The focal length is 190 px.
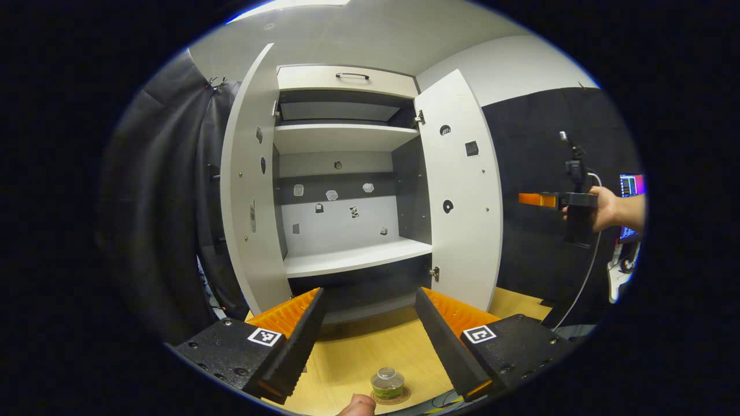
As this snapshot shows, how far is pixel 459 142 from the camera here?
400 mm

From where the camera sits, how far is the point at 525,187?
2.522 ft

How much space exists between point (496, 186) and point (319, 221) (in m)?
0.613

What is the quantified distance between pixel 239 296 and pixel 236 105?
922 mm

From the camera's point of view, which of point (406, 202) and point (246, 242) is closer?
point (246, 242)

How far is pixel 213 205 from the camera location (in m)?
0.608

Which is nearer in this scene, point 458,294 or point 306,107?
point 458,294

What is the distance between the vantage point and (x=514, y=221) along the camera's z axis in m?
0.813

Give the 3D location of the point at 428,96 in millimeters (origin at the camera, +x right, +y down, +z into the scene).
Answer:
(189, -412, 460)

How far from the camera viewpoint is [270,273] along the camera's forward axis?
0.281 meters

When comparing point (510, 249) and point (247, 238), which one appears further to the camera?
point (510, 249)

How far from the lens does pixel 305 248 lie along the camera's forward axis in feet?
2.276

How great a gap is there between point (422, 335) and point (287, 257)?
570 mm

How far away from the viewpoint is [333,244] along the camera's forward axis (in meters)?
0.731

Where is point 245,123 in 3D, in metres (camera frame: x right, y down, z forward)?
(-0.180, -0.146, 0.197)

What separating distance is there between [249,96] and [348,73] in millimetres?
441

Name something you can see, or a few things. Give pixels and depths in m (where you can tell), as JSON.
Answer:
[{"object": "white cabinet", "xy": [346, 138], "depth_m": 0.585}, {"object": "lit screen", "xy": [632, 186]}, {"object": "cabinet shelves", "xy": [352, 257], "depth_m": 0.554}, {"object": "small clear bottle", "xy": [387, 381]}]

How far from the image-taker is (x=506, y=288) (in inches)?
32.09
